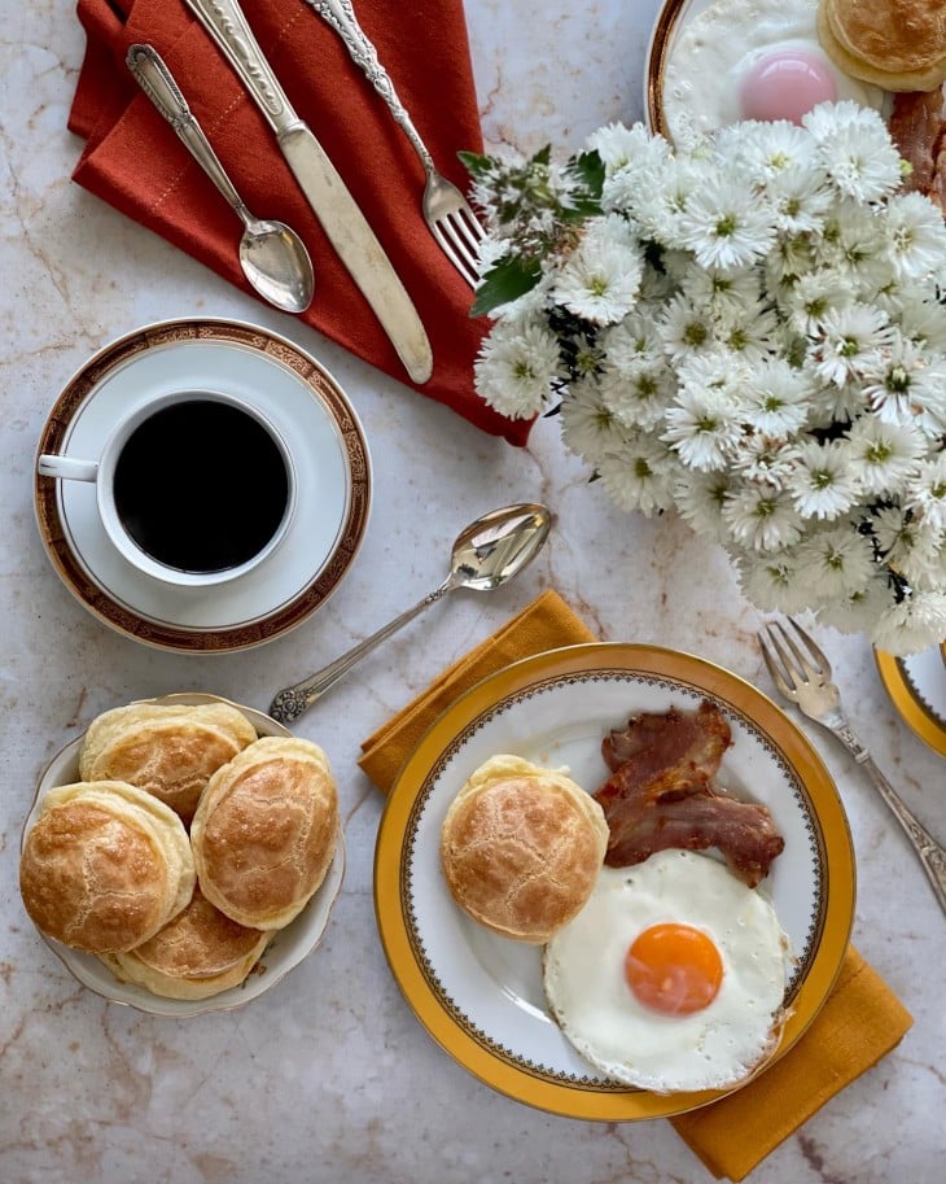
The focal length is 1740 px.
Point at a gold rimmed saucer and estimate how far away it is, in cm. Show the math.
Location: (314, 466)
Edges: (176, 650), (244, 323)
Size in pixels = sqrt((244 - 176)**2 + (650 - 323)**2) = 334 px
True size ~ 15.0 cm
Distance = focal length * true size / size in pixels = 1740 * 15.0 / 334 = 78.1 cm
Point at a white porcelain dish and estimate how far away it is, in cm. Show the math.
Location: (270, 959)
Edges: (60, 754), (267, 990)
Size in pixels = sqrt((267 - 60)**2 + (990 - 754)**2) = 314 px
True size ~ 14.0 cm
Distance = focal length * true size / size in pixels = 1740 * 14.0 / 314 = 77.6 cm
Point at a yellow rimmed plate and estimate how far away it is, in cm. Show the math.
Location: (569, 733)
Edges: (402, 990), (791, 725)
Size in pixels = sqrt((791 - 402)**2 + (990 - 725)**2) = 471 px
True size ~ 21.6 cm
Distance = focal length * true size / size in pixels = 1740 * 21.6 / 471 = 79.8 cm
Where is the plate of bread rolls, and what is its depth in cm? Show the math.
Location: (183, 855)
Edges: (48, 943), (325, 759)
Size in pixels = sqrt((325 - 48)**2 + (943 - 759)**2) = 333 px
True size ~ 14.4 cm
Distance = focal length * true size / size in pixels = 1740 * 14.4 / 333 = 75.2 cm
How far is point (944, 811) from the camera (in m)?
0.847
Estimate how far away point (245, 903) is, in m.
0.742
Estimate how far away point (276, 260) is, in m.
0.805
